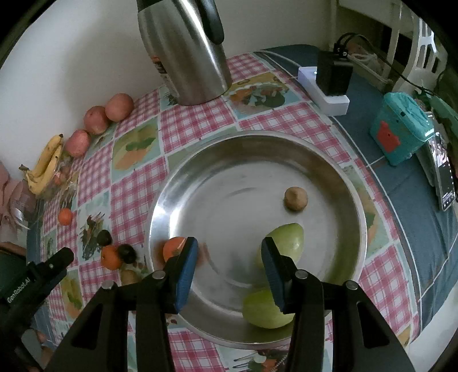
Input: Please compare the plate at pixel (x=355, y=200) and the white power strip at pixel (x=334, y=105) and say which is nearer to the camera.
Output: plate
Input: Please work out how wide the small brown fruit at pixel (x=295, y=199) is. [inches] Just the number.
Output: 1.0
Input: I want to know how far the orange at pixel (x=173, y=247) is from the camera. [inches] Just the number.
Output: 6.6
